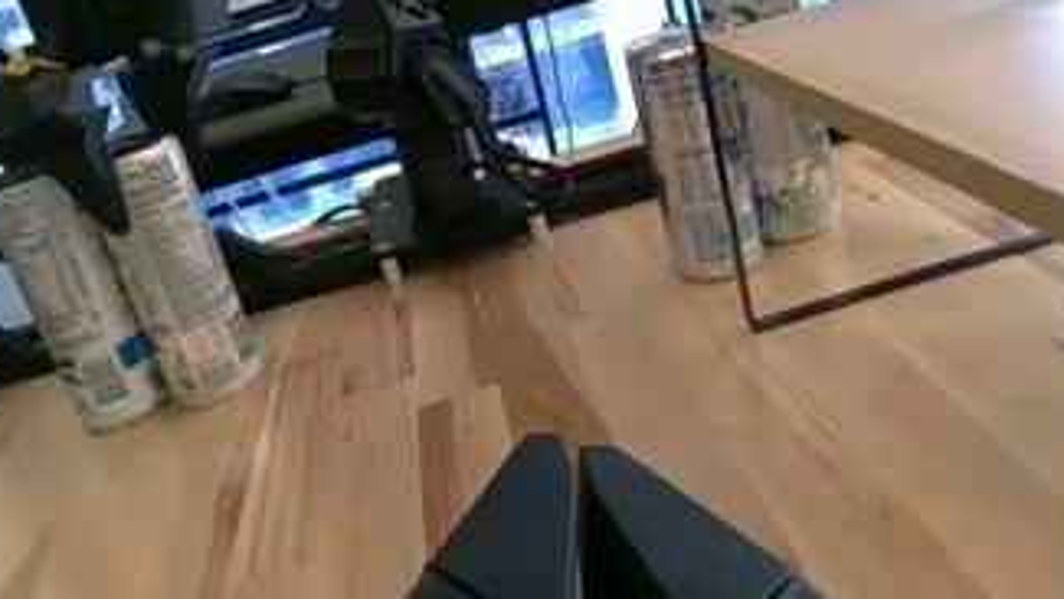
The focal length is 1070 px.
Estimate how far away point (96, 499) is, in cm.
55.7
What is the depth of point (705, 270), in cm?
60.0
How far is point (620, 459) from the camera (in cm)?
9.7
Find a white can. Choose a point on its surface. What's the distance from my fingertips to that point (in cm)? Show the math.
Where the fingertips would meet: at (599, 477), depth ~ 10.9 cm
White can: at (165, 253), depth ~ 60.1 cm
Forward = object depth - fingertip depth = 60.1 - 10.9 = 49.2 cm
Right of the fingertips ~ -19.8 cm
Down from the fingertips ~ -4.3 cm
Straight-line distance = sqrt(forward**2 + right**2 + down**2) = sqrt(49.2**2 + (-19.8)**2 + (-4.3)**2) = 53.2 cm
